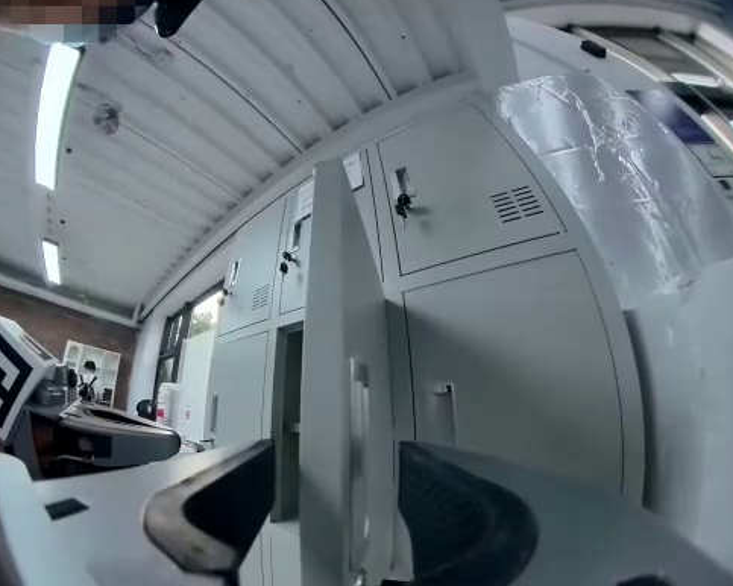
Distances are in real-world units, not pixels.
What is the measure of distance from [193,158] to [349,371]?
212.7 cm

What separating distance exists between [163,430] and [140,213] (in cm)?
262.1

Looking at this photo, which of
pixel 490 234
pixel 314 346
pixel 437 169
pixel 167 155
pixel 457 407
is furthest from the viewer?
pixel 167 155

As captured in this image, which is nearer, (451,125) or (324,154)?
(451,125)

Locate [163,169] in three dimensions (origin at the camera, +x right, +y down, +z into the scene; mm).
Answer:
(-1582, -1071, 1346)

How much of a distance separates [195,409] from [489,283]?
193.4 cm

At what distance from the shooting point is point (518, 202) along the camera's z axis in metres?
0.328

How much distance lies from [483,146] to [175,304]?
3657 millimetres

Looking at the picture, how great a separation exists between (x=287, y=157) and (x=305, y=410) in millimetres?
1923

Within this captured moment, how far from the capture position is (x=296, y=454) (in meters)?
0.400

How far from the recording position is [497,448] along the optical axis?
8.50 inches

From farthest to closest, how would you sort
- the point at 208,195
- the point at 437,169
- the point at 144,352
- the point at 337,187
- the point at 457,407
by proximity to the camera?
1. the point at 144,352
2. the point at 208,195
3. the point at 437,169
4. the point at 457,407
5. the point at 337,187

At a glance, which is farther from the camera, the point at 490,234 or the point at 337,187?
the point at 490,234

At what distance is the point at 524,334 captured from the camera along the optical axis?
0.257 meters

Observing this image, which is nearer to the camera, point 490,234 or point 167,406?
point 490,234

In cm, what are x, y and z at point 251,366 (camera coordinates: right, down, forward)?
(-26.8, 16.9, 47.3)

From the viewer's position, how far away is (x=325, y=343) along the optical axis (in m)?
0.094

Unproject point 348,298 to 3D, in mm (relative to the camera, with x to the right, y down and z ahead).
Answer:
(-8, 2, 106)

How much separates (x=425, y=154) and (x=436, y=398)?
0.477 meters

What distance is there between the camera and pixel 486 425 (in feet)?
0.766

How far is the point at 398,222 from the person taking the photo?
0.427 m

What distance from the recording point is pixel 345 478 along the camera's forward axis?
69 millimetres

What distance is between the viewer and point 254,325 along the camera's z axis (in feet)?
1.720
